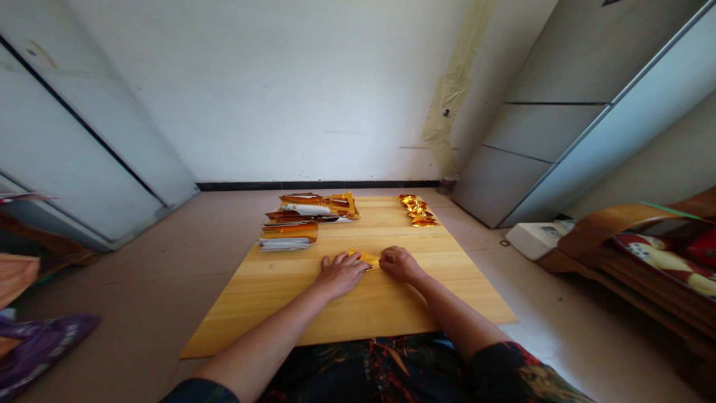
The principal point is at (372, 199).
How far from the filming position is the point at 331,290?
1.075 feet

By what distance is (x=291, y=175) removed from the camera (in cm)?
168.8

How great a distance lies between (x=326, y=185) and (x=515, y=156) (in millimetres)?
1644

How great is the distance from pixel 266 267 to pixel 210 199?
1.69 m

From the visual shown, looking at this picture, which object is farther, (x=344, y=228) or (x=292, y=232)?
(x=344, y=228)

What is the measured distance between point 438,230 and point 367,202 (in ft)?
1.06

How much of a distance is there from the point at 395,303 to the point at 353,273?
11.8 centimetres

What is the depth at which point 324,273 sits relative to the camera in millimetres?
389

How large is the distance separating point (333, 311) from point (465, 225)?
146.7 centimetres

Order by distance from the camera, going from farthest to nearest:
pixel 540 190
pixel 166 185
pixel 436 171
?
pixel 436 171 → pixel 166 185 → pixel 540 190

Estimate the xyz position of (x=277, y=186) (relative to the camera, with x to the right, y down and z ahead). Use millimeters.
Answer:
(-966, -172, 1801)

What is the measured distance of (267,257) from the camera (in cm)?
45.2

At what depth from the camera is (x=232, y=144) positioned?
1.40 metres

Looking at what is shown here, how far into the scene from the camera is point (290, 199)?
65.2 cm

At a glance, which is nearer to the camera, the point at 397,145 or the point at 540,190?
the point at 540,190

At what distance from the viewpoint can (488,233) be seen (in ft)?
4.64

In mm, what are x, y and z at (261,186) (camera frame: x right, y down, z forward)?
(-1114, -174, 1776)

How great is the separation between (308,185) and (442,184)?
144.4cm

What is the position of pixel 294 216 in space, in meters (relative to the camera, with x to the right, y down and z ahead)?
(-0.249, 0.073, 0.572)

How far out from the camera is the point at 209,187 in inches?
67.44

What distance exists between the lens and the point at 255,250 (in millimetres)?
463

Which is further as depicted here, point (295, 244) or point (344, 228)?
point (344, 228)

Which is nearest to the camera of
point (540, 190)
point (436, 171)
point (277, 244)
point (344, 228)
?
point (277, 244)
